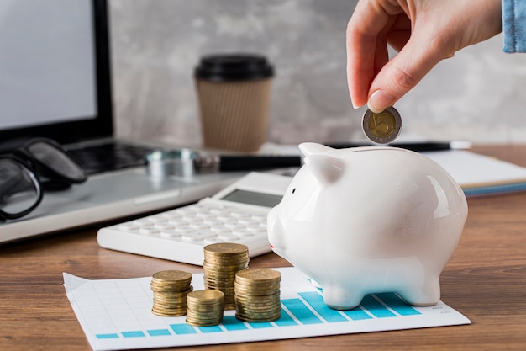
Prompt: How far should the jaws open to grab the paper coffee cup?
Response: 7.3 centimetres

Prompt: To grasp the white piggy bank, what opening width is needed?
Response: 9.8 centimetres

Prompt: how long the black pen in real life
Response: 13.9 centimetres

